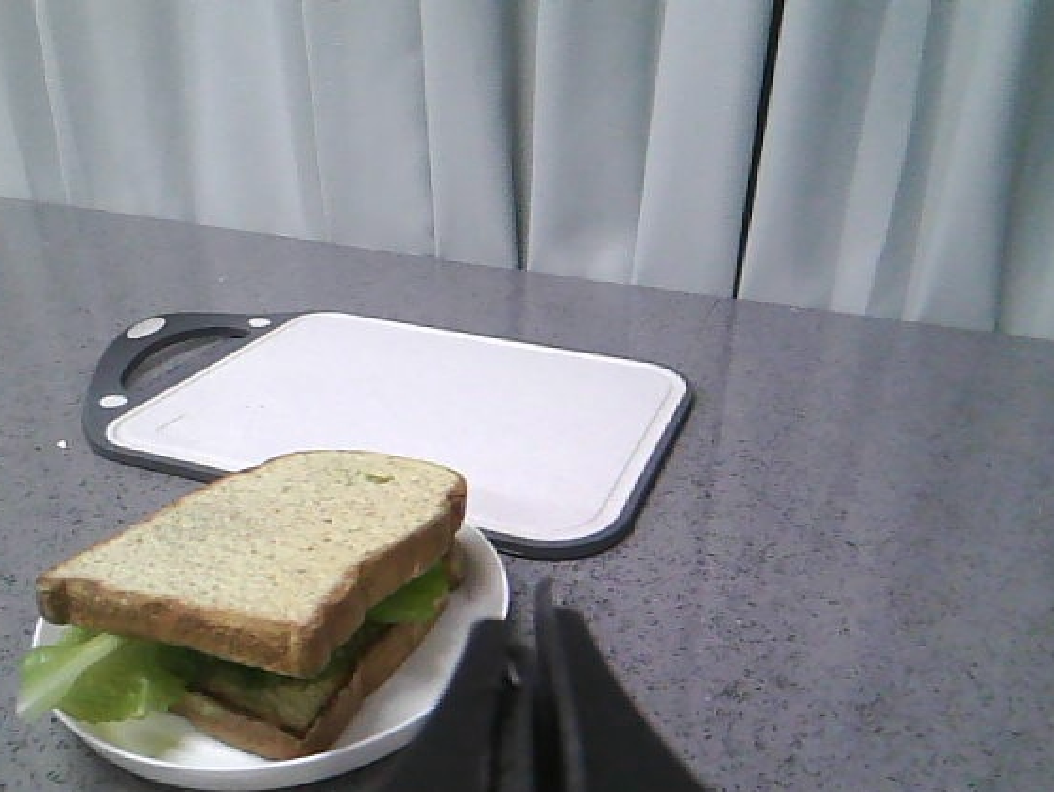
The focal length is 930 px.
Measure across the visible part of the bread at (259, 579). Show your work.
True span ≈ 13.6 cm
Opposite edges: (146, 636), (462, 478)
Span in pixels = √((462 - 146)² + (636 - 478)²) = 353 px
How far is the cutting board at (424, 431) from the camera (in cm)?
58.0
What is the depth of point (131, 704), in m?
0.32
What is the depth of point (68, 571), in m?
0.33
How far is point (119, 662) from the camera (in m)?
0.32
